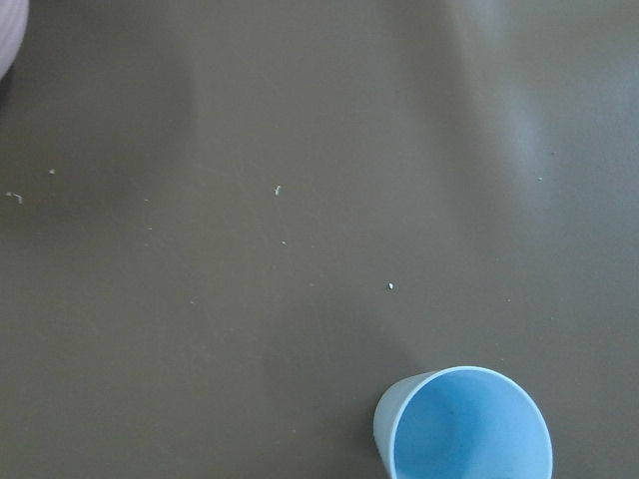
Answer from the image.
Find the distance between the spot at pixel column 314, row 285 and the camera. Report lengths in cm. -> Roughly 30.2 cm.
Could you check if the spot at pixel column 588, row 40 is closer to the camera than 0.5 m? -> yes
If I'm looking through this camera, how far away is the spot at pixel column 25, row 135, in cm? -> The spot at pixel column 25, row 135 sits about 30.4 cm away.
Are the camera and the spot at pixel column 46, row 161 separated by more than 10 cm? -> yes
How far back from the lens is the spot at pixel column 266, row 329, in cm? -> Roughly 29.3 cm.
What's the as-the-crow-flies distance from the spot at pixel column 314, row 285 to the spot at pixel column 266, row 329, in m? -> Best guess: 0.041 m.
